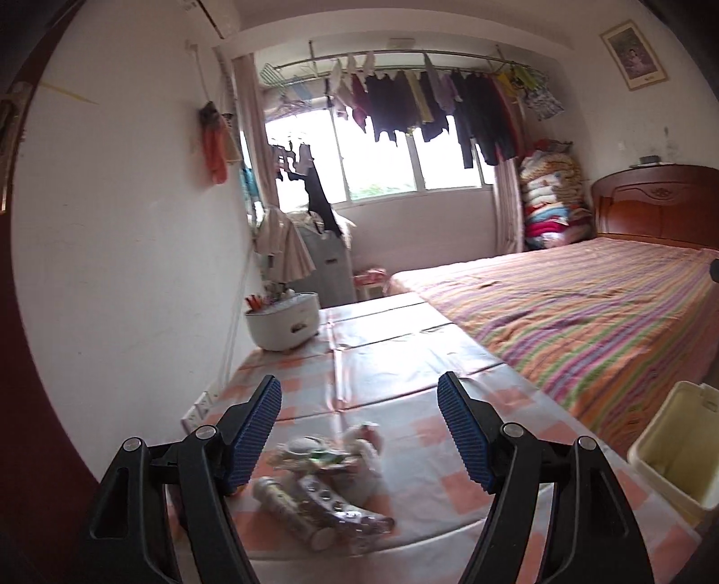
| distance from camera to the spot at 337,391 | 0.470m |
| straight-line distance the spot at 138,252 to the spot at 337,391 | 0.629m |
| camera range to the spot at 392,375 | 0.488m |
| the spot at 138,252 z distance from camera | 0.552m |
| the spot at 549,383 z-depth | 0.350m |
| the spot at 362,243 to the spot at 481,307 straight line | 2.099m |
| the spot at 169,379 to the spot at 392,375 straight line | 0.597m |
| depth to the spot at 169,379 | 0.605m |
